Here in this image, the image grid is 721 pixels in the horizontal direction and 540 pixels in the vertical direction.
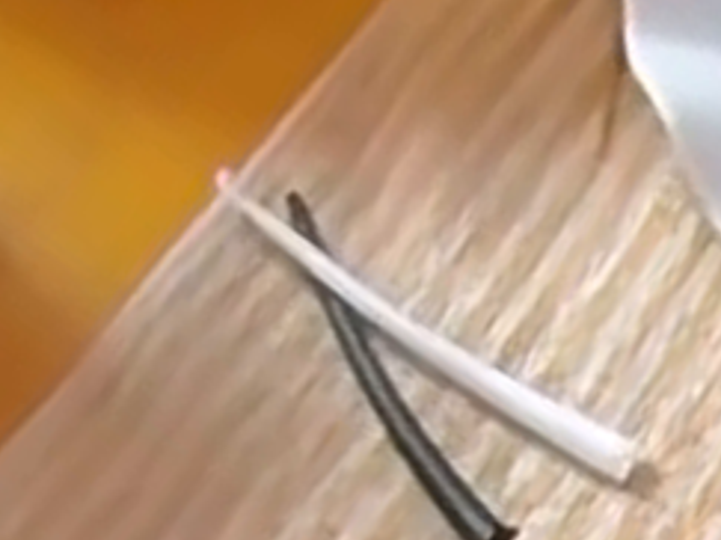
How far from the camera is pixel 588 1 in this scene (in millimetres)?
435

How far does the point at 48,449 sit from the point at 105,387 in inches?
0.57

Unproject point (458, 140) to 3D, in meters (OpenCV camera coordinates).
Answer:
(0.018, -0.024, 0.420)

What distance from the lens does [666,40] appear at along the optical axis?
15.84 inches

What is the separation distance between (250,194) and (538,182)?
0.172 ft

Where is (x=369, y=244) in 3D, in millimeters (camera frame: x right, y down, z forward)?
(2, -5, 408)

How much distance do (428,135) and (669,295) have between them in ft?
0.186

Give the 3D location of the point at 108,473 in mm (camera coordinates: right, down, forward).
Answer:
(-42, 34, 380)

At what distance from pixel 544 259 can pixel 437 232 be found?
20mm

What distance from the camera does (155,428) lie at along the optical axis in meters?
0.384

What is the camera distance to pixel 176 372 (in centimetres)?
39.0

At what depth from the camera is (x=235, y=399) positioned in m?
0.386

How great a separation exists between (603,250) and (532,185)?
19 millimetres

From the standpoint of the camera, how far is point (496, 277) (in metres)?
0.400

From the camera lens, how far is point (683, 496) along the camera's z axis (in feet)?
1.214

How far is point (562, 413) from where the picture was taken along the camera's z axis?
1.234 feet

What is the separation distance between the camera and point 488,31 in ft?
1.431
